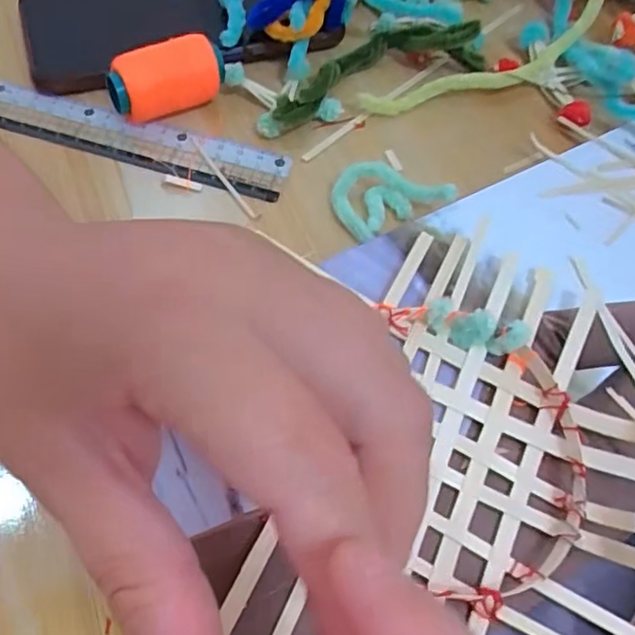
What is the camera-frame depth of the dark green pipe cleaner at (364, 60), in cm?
28.7
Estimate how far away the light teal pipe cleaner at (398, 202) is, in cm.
25.5
